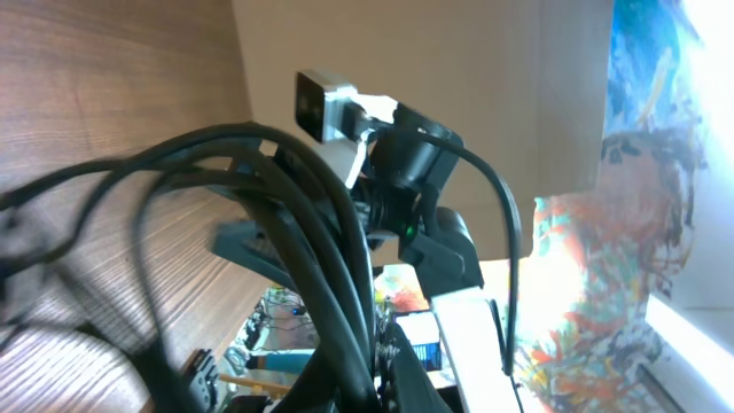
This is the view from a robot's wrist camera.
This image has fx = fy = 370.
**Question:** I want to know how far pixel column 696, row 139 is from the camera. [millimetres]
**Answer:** 2067 millimetres

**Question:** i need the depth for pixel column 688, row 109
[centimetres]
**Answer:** 202.9 centimetres

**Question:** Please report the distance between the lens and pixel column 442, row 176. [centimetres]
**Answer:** 32.6 centimetres

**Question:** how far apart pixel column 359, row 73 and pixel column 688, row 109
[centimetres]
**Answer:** 217.1 centimetres

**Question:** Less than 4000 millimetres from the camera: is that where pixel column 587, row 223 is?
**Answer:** yes

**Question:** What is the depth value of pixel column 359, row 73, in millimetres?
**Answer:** 826 millimetres

